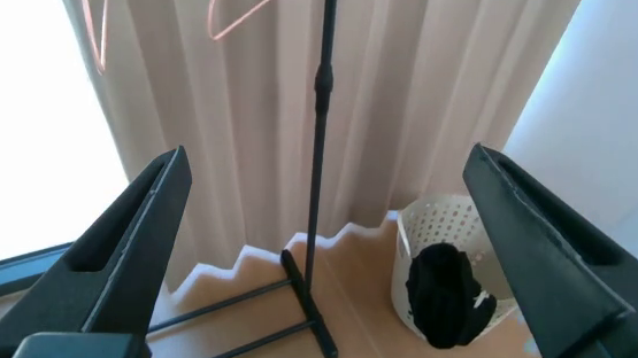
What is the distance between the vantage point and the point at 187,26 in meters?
0.76

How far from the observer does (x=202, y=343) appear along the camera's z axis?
1.13 meters

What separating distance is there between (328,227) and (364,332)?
37.6 centimetres

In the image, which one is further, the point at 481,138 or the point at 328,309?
the point at 481,138

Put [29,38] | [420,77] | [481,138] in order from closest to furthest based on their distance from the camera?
[29,38], [420,77], [481,138]

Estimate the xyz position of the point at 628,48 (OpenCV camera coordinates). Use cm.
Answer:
(88.9, -37.7, 111.8)

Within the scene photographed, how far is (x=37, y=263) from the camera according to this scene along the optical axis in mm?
1211

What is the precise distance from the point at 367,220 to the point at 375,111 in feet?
1.60

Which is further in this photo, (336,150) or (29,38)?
(336,150)

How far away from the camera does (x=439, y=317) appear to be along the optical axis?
92.4 cm

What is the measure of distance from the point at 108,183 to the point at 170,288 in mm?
398

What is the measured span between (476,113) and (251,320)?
1.04m

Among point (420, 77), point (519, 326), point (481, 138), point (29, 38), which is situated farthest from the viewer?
point (481, 138)

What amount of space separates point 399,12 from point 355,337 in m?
0.95

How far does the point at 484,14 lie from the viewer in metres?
1.05

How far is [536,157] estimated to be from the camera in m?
1.47

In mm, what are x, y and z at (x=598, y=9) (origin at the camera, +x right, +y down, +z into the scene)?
(837, -510, 1159)

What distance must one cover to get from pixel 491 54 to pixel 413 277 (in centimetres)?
73.1

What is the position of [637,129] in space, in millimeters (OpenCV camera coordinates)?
(939, -148, 1150)

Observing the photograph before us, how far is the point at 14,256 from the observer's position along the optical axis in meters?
1.22

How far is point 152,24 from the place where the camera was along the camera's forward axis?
0.74 meters

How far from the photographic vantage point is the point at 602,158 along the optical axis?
125.7 cm

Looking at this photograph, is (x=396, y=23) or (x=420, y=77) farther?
(x=420, y=77)
